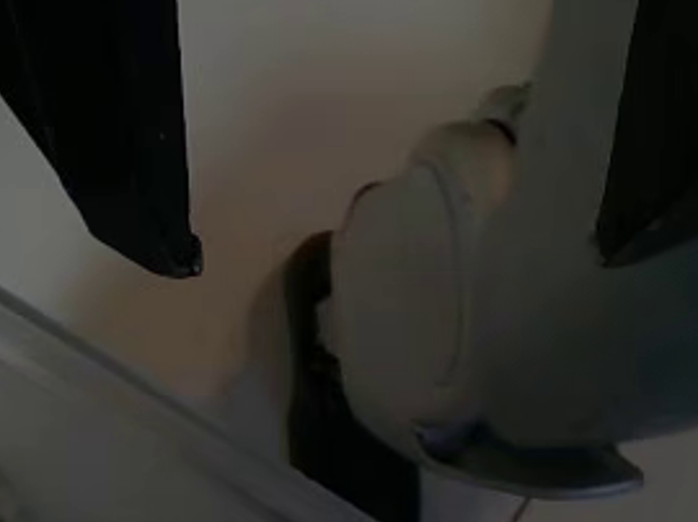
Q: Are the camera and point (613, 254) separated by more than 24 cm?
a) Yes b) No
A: b) No
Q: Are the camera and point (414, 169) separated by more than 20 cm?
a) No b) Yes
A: b) Yes
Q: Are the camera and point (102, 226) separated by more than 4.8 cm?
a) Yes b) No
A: a) Yes
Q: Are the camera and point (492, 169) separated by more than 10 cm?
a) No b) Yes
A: b) Yes
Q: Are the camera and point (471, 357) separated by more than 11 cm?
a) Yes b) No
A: a) Yes
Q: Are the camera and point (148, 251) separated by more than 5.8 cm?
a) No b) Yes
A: b) Yes
